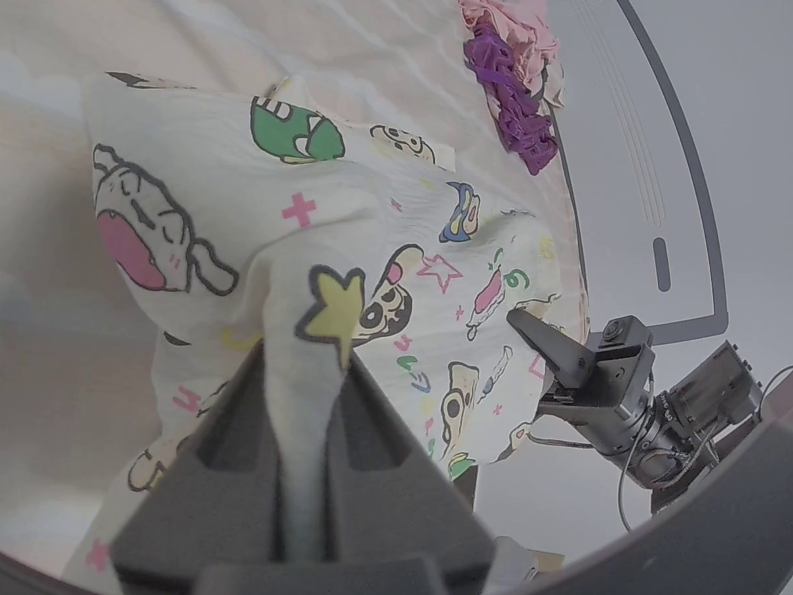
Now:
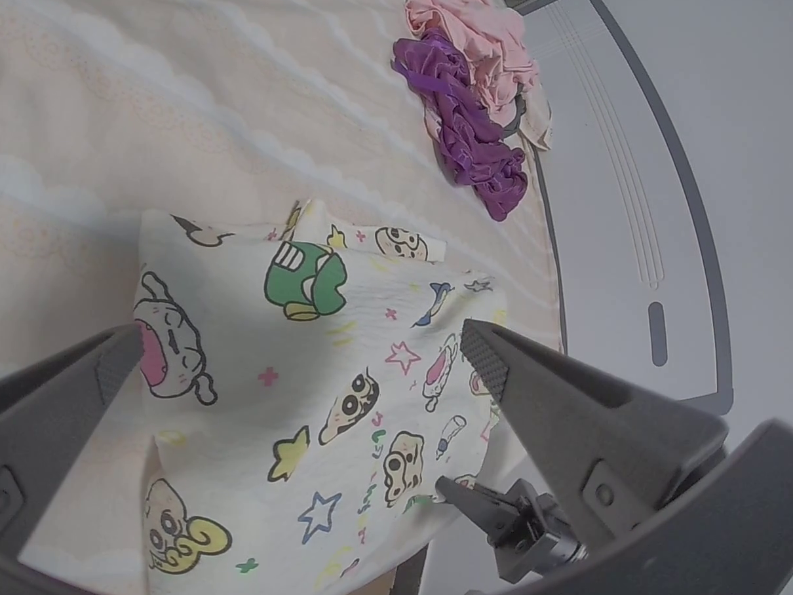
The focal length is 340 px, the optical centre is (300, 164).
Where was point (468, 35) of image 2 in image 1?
[509, 26]
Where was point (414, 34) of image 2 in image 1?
[469, 29]
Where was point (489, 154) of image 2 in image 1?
[531, 125]
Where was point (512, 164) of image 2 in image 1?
[544, 130]
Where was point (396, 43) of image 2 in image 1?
[465, 42]
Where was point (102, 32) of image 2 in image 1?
[365, 89]
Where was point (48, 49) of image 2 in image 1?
[349, 108]
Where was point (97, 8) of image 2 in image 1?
[355, 71]
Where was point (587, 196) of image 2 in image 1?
[597, 148]
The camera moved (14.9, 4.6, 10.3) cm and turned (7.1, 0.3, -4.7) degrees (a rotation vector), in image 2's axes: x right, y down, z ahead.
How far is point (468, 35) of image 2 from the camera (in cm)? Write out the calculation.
Same point in image 1: (509, 26)
Lens distortion: too large to triangulate
Estimated depth ≈ 48.4 cm
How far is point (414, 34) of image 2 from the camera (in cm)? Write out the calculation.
Same point in image 1: (469, 29)
Lens distortion: too large to triangulate
Estimated depth ≈ 47.7 cm
